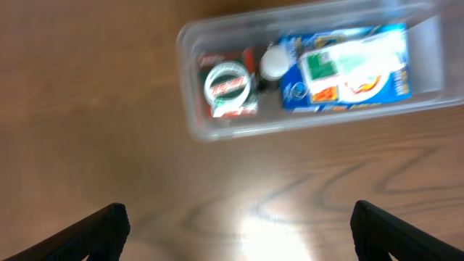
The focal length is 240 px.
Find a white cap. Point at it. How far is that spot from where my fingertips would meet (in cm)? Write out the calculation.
Where the fingertips would meet: pixel (231, 214), depth ≈ 9.5 cm
White cap: pixel (274, 64), depth ≈ 24.2 cm
Ahead = object depth - fingertip depth = 24.2 - 9.5 = 14.7 cm
Right of the fingertips ≈ 4.3 cm
Down from the fingertips ≈ -10.2 cm
Total distance = sqrt(ahead^2 + right^2 + down^2) = sqrt(14.7^2 + 4.3^2 + (-10.2)^2) = 18.4 cm
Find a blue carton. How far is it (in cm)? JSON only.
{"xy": [346, 75], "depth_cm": 29.3}
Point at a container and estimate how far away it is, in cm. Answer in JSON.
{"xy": [432, 17], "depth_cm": 34.1}
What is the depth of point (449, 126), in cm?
34.6
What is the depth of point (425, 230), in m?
0.35
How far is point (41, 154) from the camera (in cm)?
38.3
